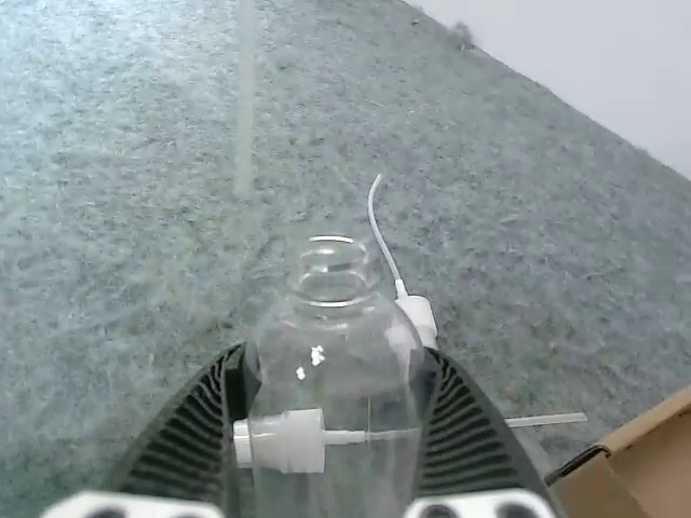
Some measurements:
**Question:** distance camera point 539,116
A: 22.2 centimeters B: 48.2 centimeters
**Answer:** B

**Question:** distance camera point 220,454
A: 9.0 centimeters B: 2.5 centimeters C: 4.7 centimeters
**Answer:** A

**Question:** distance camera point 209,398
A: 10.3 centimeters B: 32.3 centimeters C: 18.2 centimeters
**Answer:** A

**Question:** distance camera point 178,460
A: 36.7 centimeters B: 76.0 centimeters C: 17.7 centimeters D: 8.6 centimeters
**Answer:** D

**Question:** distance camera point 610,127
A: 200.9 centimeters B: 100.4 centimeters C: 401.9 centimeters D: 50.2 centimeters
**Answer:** D

